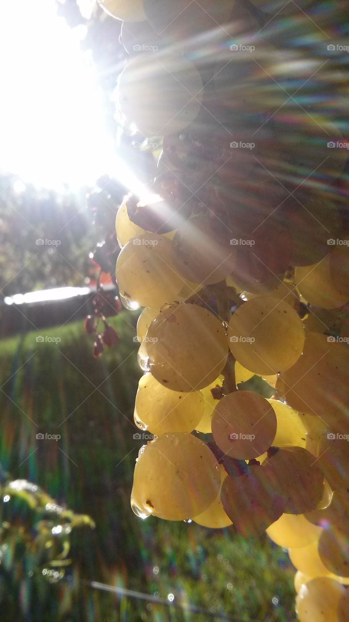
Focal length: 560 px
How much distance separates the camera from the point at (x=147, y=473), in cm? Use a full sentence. Measured from the camera, the point at (x=147, y=473) is 10.4 cm away.
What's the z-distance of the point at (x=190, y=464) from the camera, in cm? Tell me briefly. The point at (x=190, y=464) sits 10.2 cm from the camera.
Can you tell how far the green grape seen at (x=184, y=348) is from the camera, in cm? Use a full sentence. The green grape seen at (x=184, y=348) sits 10.3 cm from the camera.
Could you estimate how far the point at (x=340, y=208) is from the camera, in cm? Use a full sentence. The point at (x=340, y=208) lies at roughly 10.8 cm from the camera.
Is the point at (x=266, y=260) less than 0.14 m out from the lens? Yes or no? yes
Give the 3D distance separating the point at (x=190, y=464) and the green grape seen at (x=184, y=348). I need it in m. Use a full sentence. The direct distance between the point at (x=190, y=464) and the green grape seen at (x=184, y=348) works out to 0.021 m.
